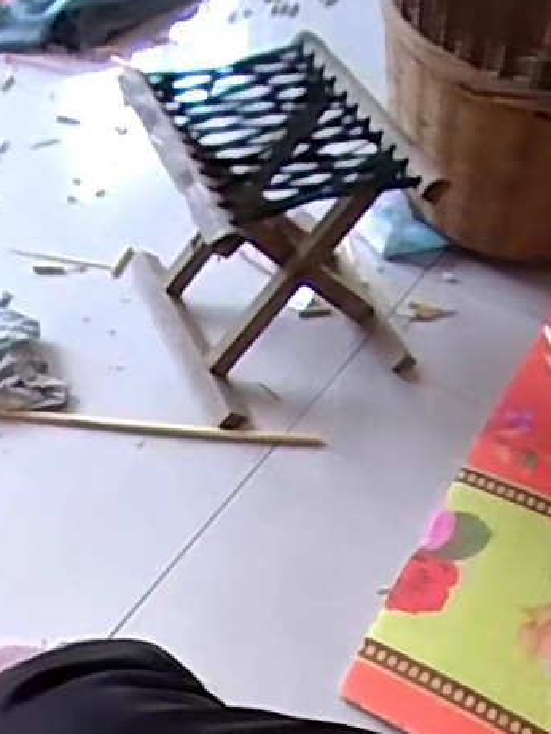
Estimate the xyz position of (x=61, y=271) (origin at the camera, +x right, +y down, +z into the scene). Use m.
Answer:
(-0.245, -0.109, 1.064)

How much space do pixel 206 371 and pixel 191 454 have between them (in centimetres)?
8.8

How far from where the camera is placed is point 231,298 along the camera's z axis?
3.537 ft

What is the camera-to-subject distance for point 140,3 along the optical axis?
4.522 ft

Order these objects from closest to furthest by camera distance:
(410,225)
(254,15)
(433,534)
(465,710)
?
(465,710)
(433,534)
(410,225)
(254,15)

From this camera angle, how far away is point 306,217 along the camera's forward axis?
1004 mm

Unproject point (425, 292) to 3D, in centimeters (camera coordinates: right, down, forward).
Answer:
(17.0, -8.4, 105.5)

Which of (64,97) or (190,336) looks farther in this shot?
(64,97)

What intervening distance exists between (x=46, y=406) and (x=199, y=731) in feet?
2.168

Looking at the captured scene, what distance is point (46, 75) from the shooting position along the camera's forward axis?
1295 millimetres

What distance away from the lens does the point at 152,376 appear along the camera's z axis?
0.970 meters

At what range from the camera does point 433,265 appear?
109.1 cm

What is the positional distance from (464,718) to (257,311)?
0.427 meters

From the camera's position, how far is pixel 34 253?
3.572 feet

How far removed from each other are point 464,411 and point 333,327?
0.560ft

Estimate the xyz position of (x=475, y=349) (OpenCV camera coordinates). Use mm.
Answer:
(224, -19, 1044)

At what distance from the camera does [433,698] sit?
0.741 m

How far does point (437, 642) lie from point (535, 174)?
1.651 feet

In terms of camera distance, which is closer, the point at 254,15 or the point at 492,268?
the point at 492,268

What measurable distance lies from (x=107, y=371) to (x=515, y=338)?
17.95 inches

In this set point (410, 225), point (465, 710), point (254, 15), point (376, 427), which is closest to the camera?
point (465, 710)

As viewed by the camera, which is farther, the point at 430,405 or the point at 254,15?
the point at 254,15

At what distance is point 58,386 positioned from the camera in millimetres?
939
